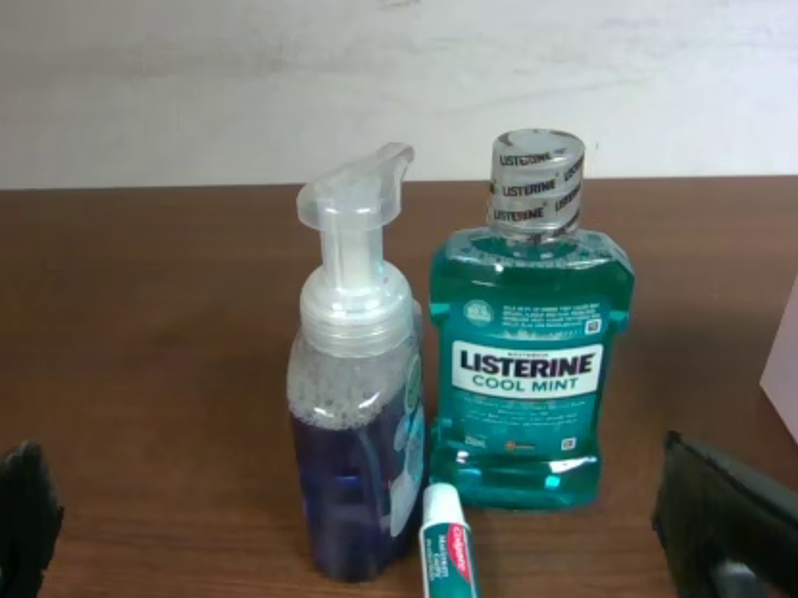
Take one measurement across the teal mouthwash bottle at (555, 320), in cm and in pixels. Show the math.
True size ≈ 7.3 cm
Opposite edges: (431, 320), (627, 320)
Size in pixels = 627 - 431 = 196 px
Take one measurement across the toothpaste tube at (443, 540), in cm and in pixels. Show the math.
True size ≈ 2.0 cm
Opposite edges: (420, 543), (470, 538)
Size in pixels = √((470 - 420)² + (543 - 538)²) = 50 px
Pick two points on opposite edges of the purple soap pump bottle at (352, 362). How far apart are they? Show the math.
True size ≈ 5.0 cm
Opposite edges: (288, 364), (421, 361)
Size in pixels = √((421 - 288)² + (364 - 361)²) = 133 px
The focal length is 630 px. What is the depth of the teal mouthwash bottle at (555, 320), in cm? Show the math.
Depth = focal length · true size / size in pixels = 630 · 7.3 / 196 = 23.5 cm
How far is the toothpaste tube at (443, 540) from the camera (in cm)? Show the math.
Depth = focal length · true size / size in pixels = 630 · 2.0 / 50 = 25.2 cm
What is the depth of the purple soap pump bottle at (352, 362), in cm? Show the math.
Depth = focal length · true size / size in pixels = 630 · 5.0 / 133 = 23.7 cm
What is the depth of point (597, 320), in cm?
22.8
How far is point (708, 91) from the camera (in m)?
0.56
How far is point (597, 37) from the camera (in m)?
0.54
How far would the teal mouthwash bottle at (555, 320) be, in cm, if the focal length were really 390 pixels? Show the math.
Depth = focal length · true size / size in pixels = 390 · 7.3 / 196 = 14.5 cm
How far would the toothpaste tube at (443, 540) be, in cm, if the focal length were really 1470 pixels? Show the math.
Depth = focal length · true size / size in pixels = 1470 · 2.0 / 50 = 58.8 cm
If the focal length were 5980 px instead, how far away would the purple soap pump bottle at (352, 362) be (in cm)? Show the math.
Depth = focal length · true size / size in pixels = 5980 · 5.0 / 133 = 224.8 cm
